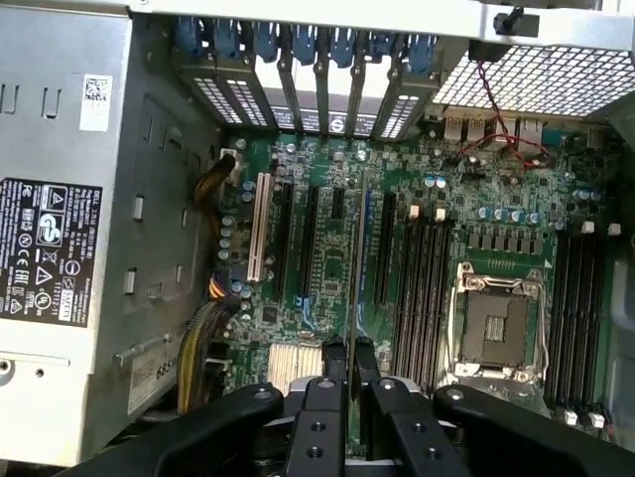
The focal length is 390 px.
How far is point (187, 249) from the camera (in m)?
0.276
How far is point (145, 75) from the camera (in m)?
0.194
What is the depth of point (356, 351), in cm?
14.7
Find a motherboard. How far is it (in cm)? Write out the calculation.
Pixel: (440, 248)
Endpoints: (216, 249), (609, 274)
Apparent size = √((609 - 216)² + (274 - 249)²) = 394 px
Physical size ≈ 31.9 cm
Distance from the camera = focal length · physical size / apparent size = 390 · 31.9 / 394 = 31.6 cm
